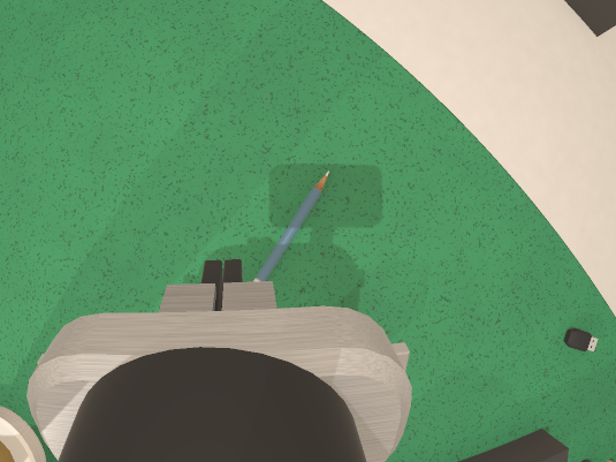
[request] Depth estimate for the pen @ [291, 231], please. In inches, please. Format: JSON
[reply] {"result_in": 11}
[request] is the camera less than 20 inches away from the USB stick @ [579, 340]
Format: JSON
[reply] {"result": true}
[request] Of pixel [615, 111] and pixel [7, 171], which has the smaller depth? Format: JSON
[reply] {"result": "pixel [7, 171]"}
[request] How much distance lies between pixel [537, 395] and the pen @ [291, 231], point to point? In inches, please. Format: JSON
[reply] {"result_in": 10}
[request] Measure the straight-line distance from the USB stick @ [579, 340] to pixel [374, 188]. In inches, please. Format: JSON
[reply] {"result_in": 9}
